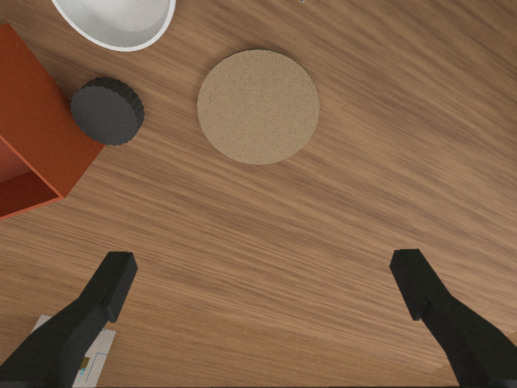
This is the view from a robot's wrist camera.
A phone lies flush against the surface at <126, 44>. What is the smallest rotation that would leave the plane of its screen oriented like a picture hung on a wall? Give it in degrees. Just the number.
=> 10
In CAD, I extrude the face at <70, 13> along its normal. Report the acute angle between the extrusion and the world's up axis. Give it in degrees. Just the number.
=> 82
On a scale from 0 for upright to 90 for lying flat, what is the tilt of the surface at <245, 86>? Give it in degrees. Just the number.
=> 90
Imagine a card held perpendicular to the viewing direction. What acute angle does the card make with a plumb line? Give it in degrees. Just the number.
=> 51
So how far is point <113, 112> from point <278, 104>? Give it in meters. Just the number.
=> 0.134
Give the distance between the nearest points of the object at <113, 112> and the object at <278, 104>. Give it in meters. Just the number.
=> 0.046
